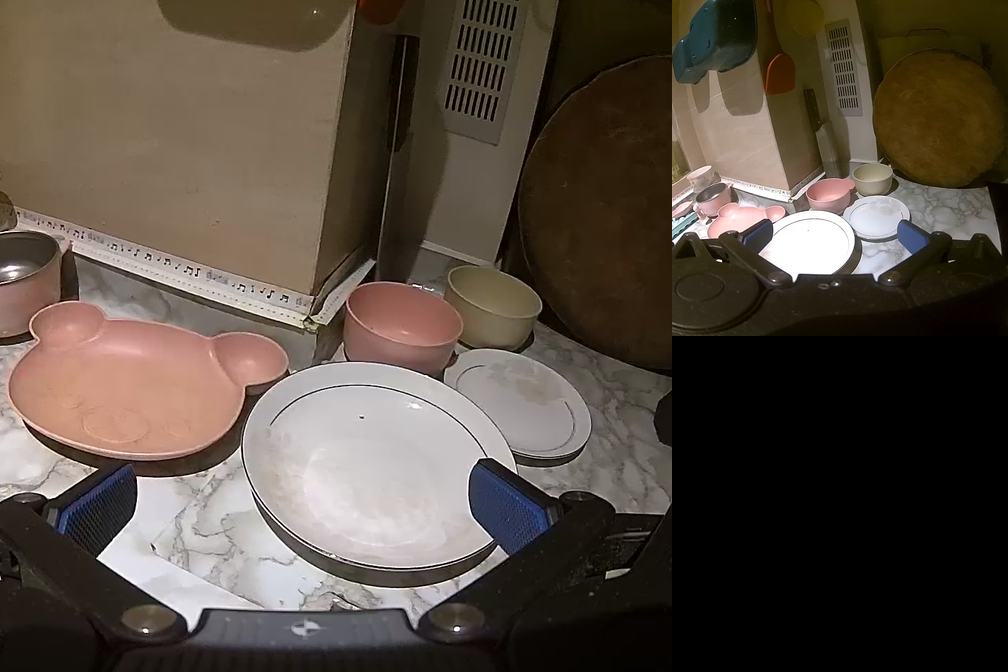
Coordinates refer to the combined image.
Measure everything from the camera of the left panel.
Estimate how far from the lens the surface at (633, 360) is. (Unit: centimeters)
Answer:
61.2cm
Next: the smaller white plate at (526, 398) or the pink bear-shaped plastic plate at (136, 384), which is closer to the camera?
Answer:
the pink bear-shaped plastic plate
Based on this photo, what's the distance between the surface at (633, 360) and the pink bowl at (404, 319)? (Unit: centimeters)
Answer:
32.8cm
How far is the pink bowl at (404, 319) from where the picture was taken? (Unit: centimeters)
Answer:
56.3cm
